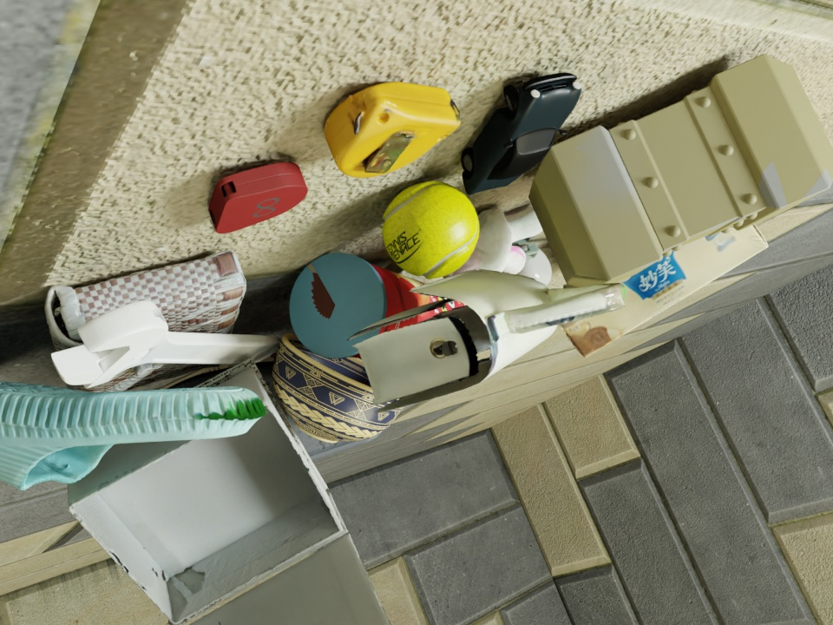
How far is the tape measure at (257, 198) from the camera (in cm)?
45.1
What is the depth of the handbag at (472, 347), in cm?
55.1
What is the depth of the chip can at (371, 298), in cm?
69.9
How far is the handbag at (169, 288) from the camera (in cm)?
57.2
